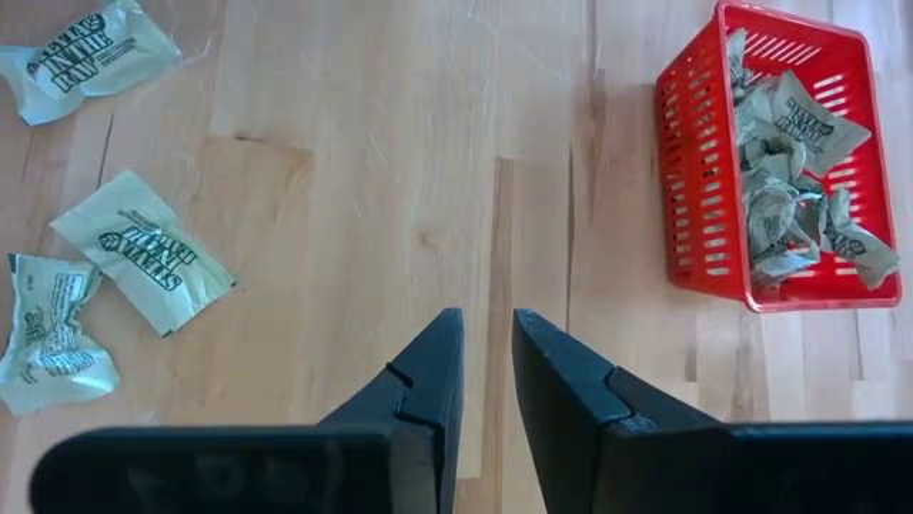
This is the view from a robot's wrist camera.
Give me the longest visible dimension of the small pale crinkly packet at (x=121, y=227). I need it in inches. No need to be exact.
About 2 inches.
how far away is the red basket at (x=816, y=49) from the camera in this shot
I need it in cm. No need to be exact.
About 26 centimetres from the camera.
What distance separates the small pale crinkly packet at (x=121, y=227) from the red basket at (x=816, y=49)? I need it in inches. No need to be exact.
I'd say 14 inches.
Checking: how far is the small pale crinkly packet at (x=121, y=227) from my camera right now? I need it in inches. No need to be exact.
It's about 7 inches away.
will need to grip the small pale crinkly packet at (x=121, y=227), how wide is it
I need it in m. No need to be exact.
Around 0.03 metres across.
